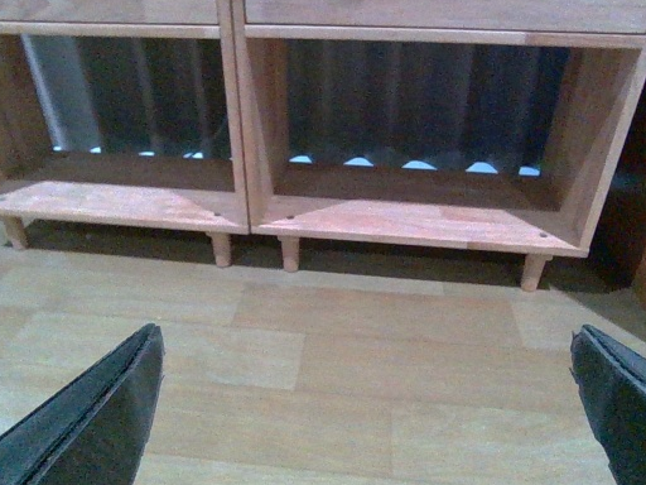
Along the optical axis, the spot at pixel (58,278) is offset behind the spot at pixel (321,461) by 32.8 cm.
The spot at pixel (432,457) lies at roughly 68.6 cm from the camera.
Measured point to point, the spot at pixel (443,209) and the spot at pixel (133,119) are 73.9 cm apart.
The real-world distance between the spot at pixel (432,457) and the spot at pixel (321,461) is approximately 15.1 cm.
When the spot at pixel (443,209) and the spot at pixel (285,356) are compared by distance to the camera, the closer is the spot at pixel (285,356).
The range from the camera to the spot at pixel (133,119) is 116.8 cm.
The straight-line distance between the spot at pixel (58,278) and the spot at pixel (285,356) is 51.4 cm.
